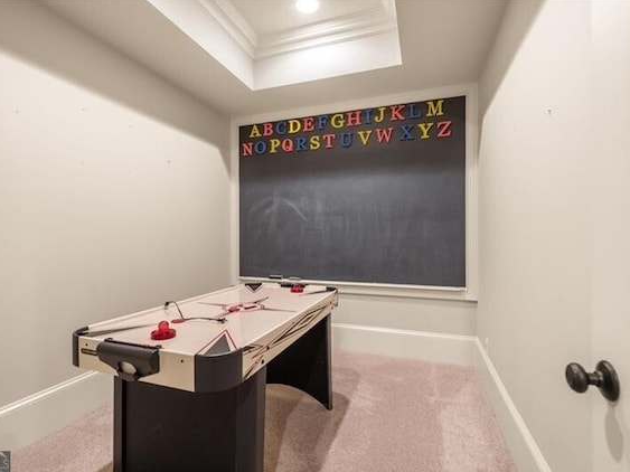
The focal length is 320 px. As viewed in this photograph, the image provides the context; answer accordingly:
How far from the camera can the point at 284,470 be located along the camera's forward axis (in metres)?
1.55

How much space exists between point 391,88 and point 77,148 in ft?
8.23

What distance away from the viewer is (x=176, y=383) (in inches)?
41.9

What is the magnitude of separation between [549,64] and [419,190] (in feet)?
5.50

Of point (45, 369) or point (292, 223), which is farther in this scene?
point (292, 223)

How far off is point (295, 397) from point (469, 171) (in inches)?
91.2

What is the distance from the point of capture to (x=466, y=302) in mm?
2878

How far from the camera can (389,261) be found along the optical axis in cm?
305

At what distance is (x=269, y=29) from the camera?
2.66m

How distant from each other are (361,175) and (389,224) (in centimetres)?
55

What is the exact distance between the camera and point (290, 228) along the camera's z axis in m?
3.35

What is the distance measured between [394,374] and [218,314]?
1.68 meters

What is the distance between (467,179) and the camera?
9.35ft

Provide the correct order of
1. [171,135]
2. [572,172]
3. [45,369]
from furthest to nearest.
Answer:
[171,135] → [45,369] → [572,172]

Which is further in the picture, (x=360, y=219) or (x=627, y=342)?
(x=360, y=219)

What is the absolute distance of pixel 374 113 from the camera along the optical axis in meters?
3.09

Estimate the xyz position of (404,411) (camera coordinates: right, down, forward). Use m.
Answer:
(0.58, 1.14, 2.11)

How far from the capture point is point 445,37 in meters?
2.17

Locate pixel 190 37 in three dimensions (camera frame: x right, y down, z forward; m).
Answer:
(-0.84, -1.34, 2.12)

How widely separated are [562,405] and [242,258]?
9.60 feet

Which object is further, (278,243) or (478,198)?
(278,243)

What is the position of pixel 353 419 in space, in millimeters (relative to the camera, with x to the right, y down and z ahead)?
(231, 1141, 1995)

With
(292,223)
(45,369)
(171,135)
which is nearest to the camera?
(45,369)
